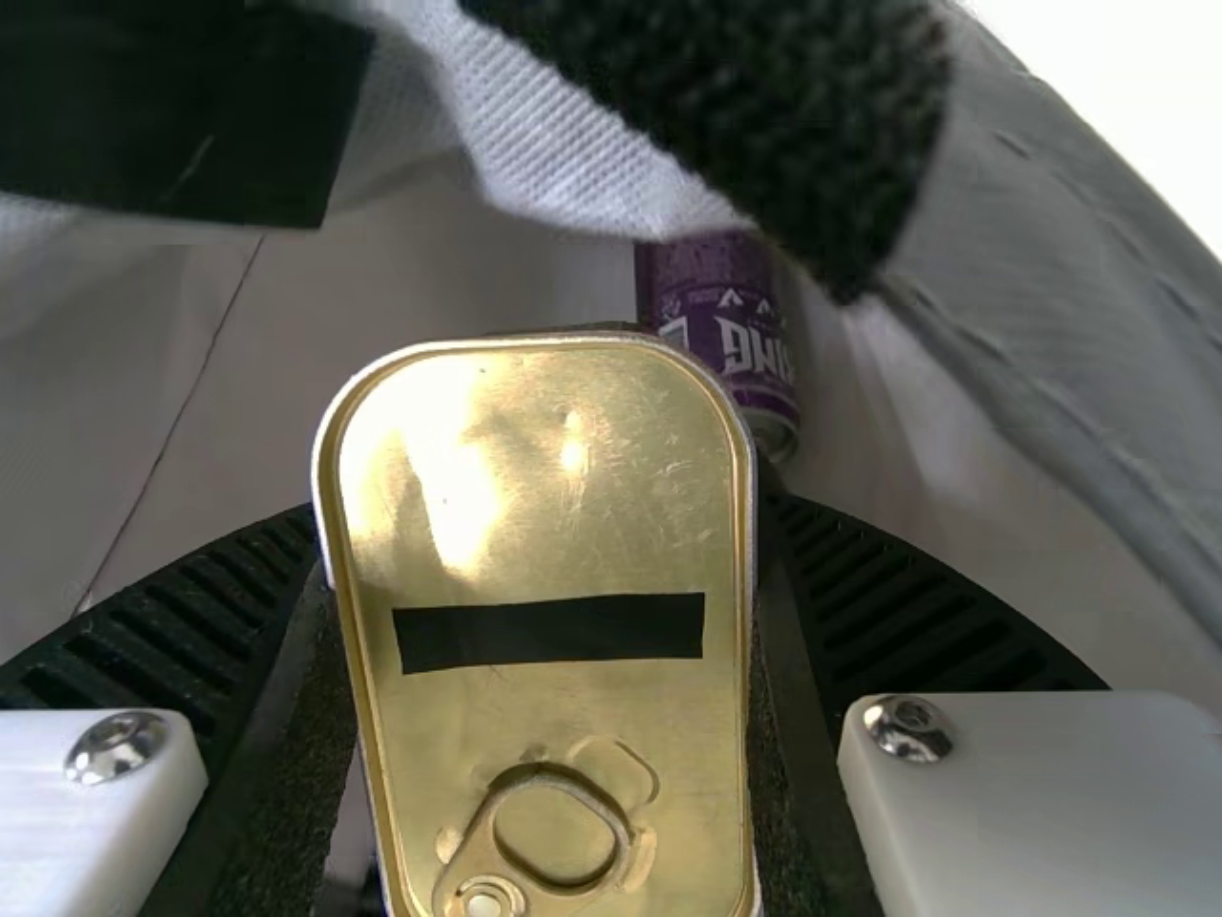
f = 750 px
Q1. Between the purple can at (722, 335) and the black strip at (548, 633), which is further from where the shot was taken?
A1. the purple can

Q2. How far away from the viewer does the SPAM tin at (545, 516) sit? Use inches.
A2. 3.7 inches

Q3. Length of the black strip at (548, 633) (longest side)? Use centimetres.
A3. 4.0 centimetres

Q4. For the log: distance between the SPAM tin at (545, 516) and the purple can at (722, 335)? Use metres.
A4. 0.172 metres

